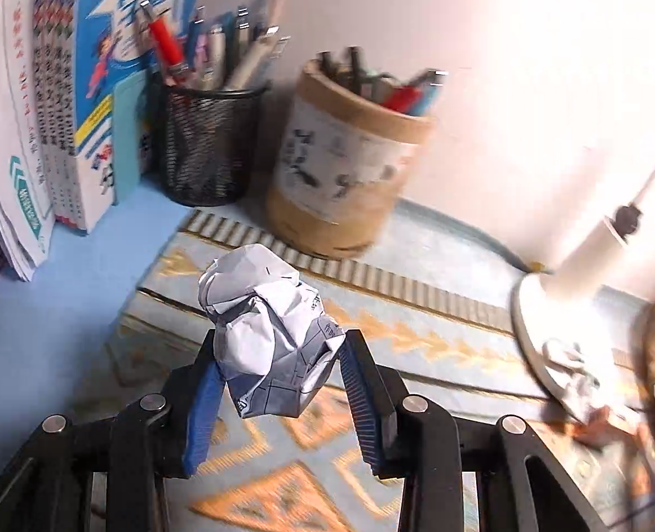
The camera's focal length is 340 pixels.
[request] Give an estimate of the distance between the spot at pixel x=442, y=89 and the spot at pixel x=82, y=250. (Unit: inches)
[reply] 11.9 in.
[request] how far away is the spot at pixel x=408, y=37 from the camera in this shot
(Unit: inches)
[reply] 8.6 in.
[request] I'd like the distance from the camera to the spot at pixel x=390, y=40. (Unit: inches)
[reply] 8.8 in.
